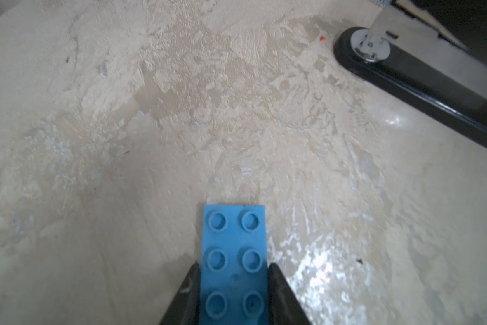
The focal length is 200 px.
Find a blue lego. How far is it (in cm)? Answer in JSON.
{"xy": [233, 286], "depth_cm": 8.5}
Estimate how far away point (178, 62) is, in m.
0.140
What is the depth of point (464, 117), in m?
0.128
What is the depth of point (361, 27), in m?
0.159
